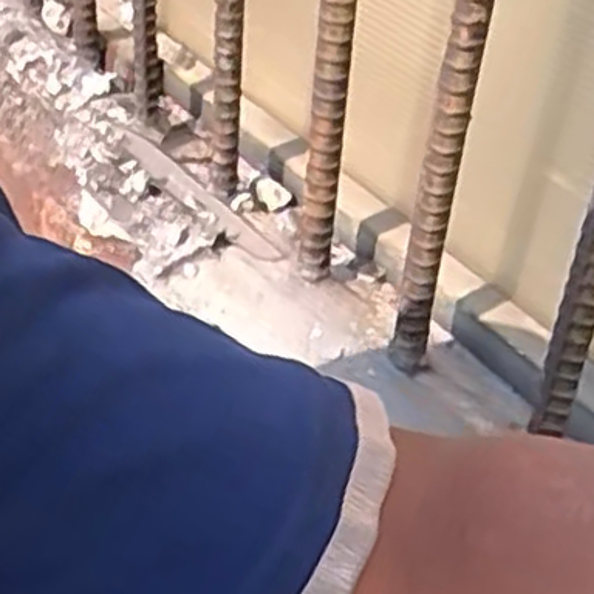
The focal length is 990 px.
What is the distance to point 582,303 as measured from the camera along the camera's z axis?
0.47 m

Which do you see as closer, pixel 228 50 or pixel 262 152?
pixel 228 50

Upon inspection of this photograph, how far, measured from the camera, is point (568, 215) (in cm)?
59.6

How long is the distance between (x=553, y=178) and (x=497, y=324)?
0.10 meters

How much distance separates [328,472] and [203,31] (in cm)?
67.2

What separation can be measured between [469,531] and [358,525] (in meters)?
0.03

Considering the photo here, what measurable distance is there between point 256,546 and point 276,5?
2.179 feet

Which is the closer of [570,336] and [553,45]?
[570,336]

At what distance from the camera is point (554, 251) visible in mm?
616

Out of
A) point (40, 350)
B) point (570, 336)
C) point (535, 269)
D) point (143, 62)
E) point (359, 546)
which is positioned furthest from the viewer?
point (143, 62)

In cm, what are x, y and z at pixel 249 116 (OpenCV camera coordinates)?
(-3.7, -14.3, 77.8)

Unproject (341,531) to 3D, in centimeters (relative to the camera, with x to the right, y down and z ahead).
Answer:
(0.9, 5.1, 22.5)

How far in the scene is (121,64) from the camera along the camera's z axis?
827mm

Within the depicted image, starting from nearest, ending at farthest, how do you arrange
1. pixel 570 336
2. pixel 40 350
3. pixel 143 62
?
pixel 40 350
pixel 570 336
pixel 143 62

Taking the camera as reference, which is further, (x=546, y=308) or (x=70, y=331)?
(x=546, y=308)

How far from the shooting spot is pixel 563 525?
0.746ft

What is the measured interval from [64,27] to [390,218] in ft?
1.29

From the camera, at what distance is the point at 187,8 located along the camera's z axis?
0.83 metres

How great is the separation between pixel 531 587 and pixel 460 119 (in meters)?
0.32

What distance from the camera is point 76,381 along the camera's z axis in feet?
0.68

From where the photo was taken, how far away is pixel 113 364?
0.693 ft

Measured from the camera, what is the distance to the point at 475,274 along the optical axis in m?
0.65

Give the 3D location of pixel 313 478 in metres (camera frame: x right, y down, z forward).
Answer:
(0.003, 0.039, 0.221)
